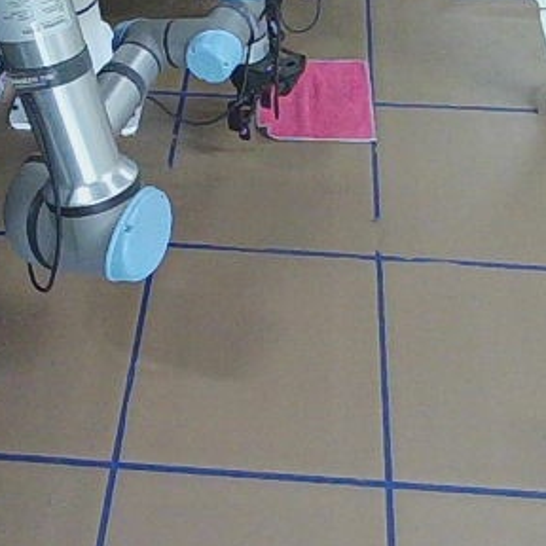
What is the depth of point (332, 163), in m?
1.361
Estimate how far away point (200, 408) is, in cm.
107.0
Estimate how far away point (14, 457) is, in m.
1.029
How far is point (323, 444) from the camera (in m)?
1.039
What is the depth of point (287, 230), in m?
1.266
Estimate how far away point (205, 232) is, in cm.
126.6
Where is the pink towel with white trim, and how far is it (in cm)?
(332, 99), 146.4 cm
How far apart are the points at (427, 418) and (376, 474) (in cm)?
12.3
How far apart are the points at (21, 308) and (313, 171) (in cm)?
59.3
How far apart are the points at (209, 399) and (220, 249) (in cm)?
28.7
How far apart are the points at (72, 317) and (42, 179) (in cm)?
32.8
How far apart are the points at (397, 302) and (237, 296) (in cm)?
26.9
